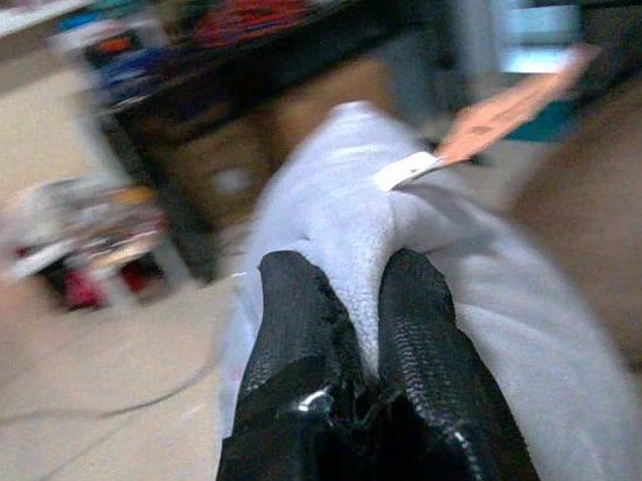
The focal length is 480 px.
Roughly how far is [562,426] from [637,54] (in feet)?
3.485

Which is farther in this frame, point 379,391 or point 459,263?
point 459,263

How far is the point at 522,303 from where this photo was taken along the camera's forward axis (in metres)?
0.119

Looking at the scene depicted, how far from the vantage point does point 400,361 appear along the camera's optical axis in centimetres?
6.3

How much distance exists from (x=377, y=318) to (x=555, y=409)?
0.057m

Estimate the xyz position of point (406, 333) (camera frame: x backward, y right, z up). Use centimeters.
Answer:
(-6.6, 1.2, -1.3)

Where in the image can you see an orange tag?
[513, 111]

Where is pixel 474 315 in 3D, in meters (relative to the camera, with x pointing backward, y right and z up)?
(-0.111, 0.035, -0.017)

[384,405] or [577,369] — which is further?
[577,369]

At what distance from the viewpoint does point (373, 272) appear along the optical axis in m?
0.077

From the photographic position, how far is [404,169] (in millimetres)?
111

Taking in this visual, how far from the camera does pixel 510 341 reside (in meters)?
0.110

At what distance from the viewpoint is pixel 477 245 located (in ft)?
0.406

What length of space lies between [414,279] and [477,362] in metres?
0.016

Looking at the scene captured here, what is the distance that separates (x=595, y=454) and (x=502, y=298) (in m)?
0.036

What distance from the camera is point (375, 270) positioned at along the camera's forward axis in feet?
0.254

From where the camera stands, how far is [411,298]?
2.80 inches
